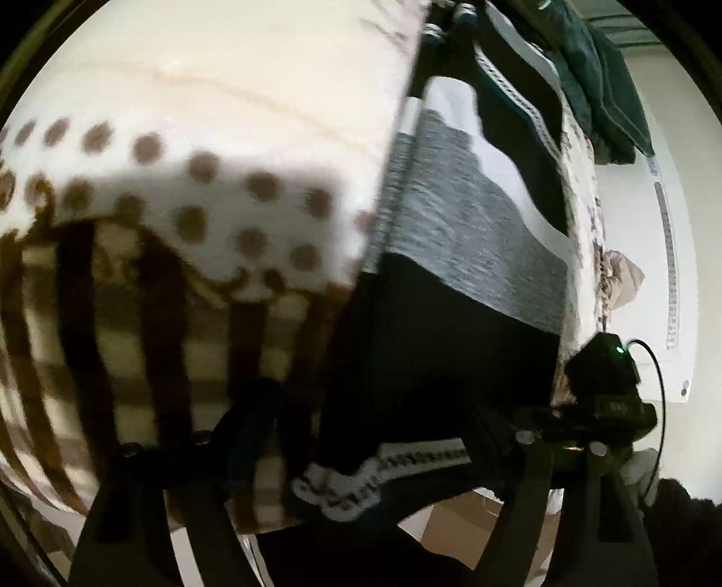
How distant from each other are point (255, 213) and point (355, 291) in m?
0.053

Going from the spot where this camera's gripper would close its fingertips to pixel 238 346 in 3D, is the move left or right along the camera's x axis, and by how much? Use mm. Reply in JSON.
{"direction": "left", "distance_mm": 46}

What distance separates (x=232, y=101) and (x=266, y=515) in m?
0.188

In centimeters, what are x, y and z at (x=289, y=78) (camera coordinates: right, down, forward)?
(-3.5, -10.5, 9.3)

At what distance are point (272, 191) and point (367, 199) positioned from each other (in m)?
0.045

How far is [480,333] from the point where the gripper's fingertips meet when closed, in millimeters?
74

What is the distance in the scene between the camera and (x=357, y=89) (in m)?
0.113

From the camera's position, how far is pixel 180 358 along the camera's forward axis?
81mm

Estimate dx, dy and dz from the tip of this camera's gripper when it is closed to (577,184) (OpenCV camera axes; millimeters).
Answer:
(451, -291, 287)

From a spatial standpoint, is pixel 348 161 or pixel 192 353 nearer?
pixel 192 353

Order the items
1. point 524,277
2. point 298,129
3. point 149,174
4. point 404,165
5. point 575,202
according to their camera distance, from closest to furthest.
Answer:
point 149,174
point 298,129
point 404,165
point 524,277
point 575,202

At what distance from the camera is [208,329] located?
87 millimetres

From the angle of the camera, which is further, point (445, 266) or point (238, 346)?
point (445, 266)

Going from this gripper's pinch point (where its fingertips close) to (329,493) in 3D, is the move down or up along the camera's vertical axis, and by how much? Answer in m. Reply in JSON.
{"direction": "down", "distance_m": 0.052}

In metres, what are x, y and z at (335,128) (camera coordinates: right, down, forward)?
(-0.013, -0.081, 0.108)

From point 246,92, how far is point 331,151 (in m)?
0.048

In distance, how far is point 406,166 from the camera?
0.126 m

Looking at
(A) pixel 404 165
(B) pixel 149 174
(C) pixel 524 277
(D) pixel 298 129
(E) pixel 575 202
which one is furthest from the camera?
(E) pixel 575 202

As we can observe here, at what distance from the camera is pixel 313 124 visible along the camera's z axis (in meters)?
0.102

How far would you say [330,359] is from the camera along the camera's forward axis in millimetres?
116

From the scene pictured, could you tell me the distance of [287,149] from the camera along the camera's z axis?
0.319ft

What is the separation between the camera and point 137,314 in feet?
0.233

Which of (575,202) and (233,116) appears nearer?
(233,116)

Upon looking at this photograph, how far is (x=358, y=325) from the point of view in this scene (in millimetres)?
119

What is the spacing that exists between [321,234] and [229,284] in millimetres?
42

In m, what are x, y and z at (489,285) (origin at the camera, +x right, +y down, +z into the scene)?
(0.075, -0.013, 0.155)

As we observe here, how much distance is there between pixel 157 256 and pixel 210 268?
0.068 ft
